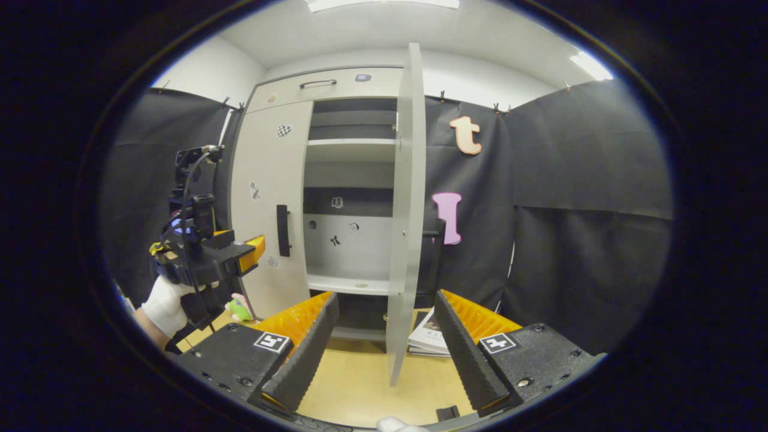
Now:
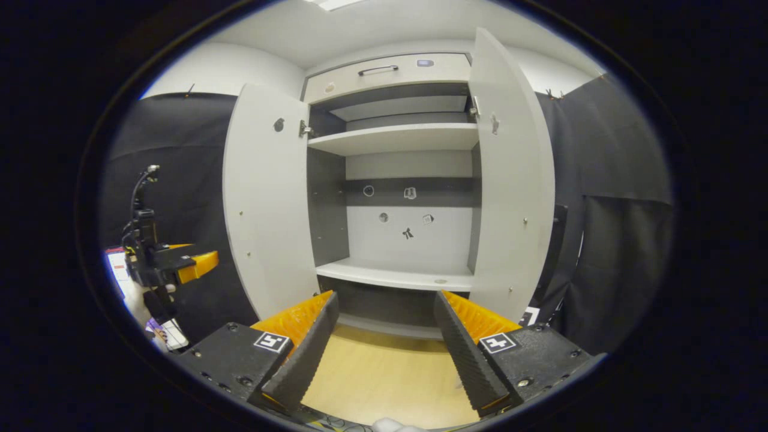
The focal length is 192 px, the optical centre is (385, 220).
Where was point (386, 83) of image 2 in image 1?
[322, 97]
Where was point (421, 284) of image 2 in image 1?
[345, 287]
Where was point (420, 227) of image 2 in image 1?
[346, 234]
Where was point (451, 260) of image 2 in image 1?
[373, 266]
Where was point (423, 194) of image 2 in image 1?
[350, 203]
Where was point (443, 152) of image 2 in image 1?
[370, 163]
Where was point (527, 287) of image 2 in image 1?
[406, 290]
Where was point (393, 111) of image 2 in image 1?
[329, 123]
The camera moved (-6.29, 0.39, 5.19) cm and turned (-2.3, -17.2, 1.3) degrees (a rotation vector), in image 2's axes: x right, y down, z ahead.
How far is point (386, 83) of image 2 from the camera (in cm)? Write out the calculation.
In image 1: (322, 97)
Lens distortion: too large to triangulate
Estimated depth ≈ 38.9 cm
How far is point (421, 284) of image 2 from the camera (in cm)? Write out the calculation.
In image 1: (345, 287)
Lens distortion: too large to triangulate
Estimated depth ≈ 53.8 cm
